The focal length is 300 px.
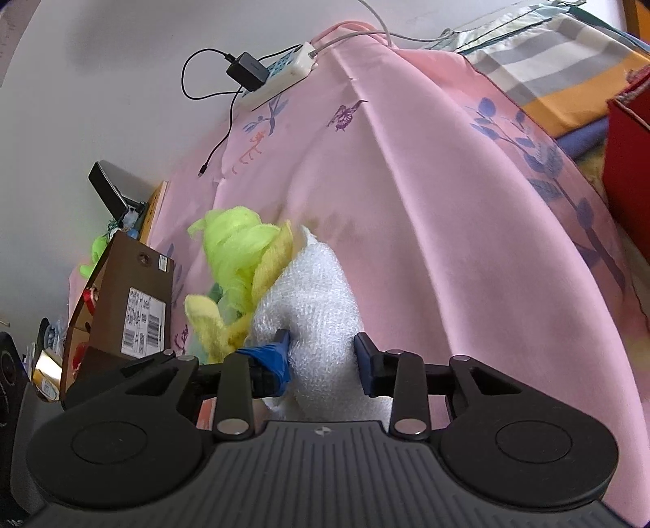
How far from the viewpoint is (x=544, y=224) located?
0.14 m

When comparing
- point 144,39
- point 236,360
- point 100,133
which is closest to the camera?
point 236,360

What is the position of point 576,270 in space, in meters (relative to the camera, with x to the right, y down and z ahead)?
(0.139, 0.003, 0.124)

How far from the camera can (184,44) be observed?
45.1 cm

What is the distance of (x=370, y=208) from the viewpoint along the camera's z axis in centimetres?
23.2

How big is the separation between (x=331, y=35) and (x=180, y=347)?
597 mm

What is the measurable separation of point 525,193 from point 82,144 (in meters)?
0.88

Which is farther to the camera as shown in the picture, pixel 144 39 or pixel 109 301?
pixel 144 39

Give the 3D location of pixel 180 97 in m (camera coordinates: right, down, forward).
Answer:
(-0.320, -0.374, 0.545)

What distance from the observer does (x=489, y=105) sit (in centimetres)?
30.5

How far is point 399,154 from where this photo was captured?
0.772 feet

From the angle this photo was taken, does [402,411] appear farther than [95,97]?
No

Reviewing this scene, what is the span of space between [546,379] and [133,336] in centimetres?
40.2

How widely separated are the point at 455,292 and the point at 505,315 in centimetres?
3.4

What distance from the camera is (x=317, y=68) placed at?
432 millimetres

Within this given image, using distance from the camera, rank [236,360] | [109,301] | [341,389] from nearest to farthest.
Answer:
[236,360] < [341,389] < [109,301]

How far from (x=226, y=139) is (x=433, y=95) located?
16.83 inches

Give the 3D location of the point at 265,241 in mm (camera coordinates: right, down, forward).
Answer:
(-44, -17, 220)

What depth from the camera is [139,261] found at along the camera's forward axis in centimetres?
39.2

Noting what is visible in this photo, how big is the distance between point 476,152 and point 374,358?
174 millimetres

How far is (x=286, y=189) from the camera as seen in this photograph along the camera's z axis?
319mm

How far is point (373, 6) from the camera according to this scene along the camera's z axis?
0.45 m

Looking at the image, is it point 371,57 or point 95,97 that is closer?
point 371,57
